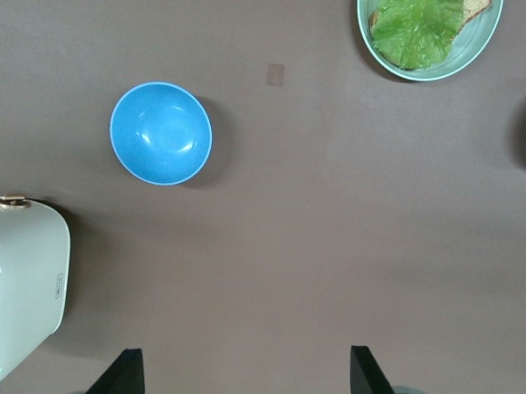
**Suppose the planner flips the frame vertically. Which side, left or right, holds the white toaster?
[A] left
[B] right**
A

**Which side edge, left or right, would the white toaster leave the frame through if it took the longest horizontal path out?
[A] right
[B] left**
A

